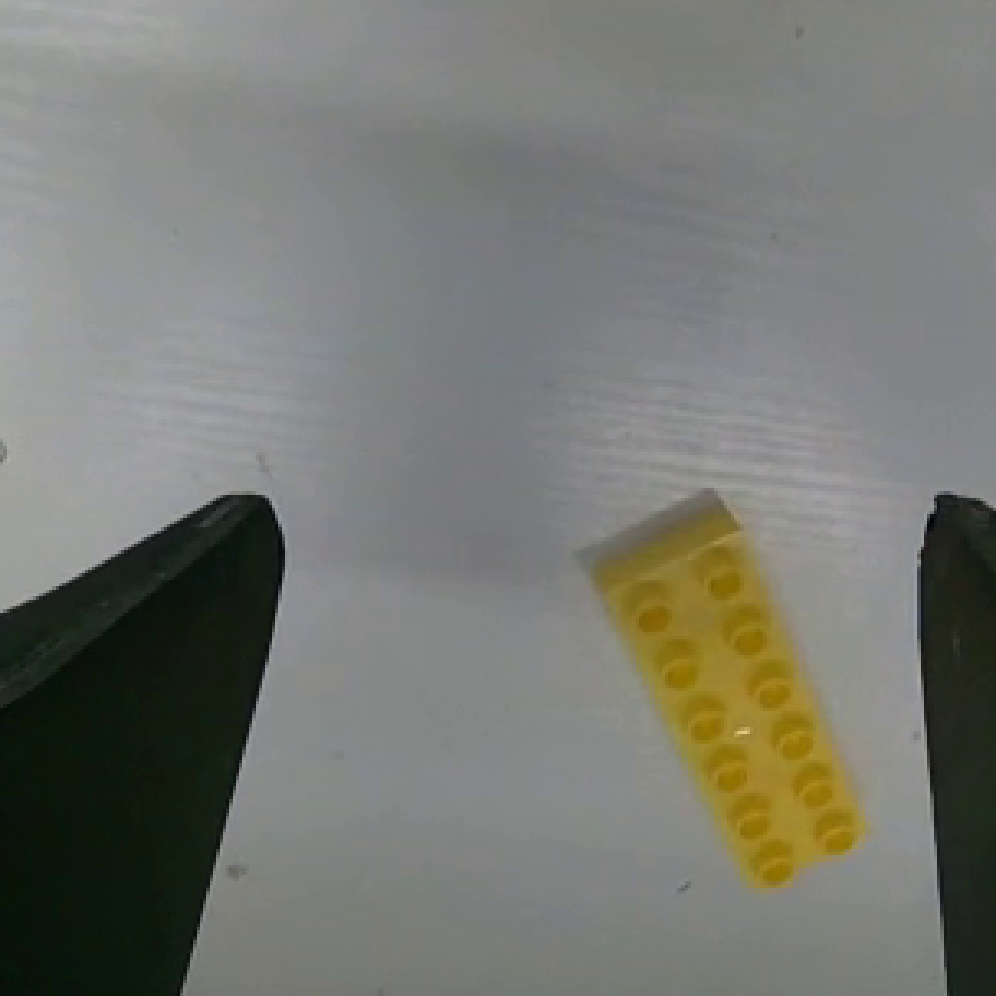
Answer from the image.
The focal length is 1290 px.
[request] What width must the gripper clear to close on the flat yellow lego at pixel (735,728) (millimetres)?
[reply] Approx. 32 millimetres.
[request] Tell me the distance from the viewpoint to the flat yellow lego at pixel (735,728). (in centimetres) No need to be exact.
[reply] Approx. 28 centimetres.
